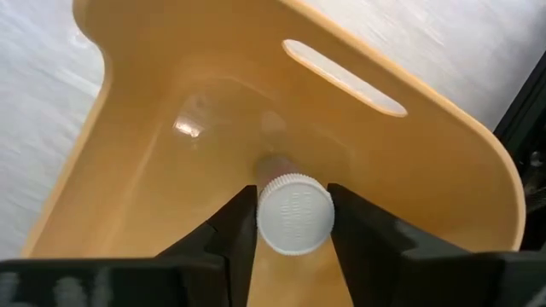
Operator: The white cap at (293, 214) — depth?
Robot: 89 millimetres.
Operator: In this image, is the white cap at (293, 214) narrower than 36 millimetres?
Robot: Yes.
